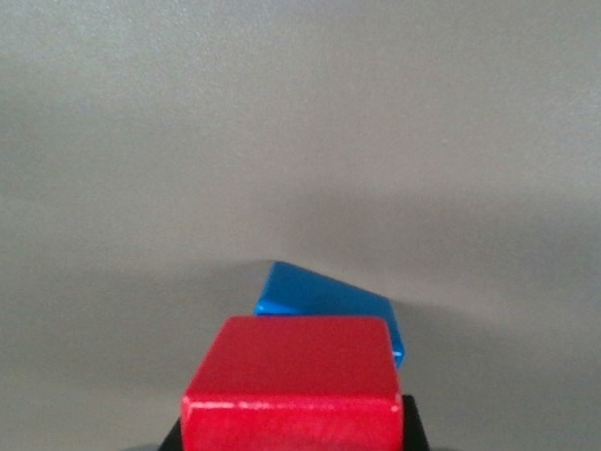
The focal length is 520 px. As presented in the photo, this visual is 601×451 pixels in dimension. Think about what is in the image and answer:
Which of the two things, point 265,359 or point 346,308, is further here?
point 346,308

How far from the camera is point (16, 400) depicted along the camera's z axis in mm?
224

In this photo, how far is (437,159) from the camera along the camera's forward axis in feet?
0.629

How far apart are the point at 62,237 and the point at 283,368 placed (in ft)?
0.400

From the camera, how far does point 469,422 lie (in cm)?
21.2

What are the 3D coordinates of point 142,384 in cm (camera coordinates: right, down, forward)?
(-6.5, 6.6, 21.8)

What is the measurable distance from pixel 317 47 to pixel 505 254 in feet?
0.348

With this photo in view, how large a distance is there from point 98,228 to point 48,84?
55 millimetres

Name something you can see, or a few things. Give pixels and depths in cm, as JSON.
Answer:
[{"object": "red block", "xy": [292, 427], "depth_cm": 11.7}, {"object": "blue block", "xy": [332, 303], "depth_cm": 18.5}]

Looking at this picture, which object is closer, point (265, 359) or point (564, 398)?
point (265, 359)

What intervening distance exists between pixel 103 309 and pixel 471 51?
17.3cm

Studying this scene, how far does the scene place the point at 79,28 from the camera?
19.2cm

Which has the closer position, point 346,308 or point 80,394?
point 346,308

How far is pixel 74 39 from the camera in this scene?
0.193m

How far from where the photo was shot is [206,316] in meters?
0.210

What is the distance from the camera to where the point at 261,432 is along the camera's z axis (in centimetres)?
11.7

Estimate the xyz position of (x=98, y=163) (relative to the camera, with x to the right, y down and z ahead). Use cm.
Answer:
(-7.6, -2.3, 20.1)

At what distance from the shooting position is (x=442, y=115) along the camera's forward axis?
189mm
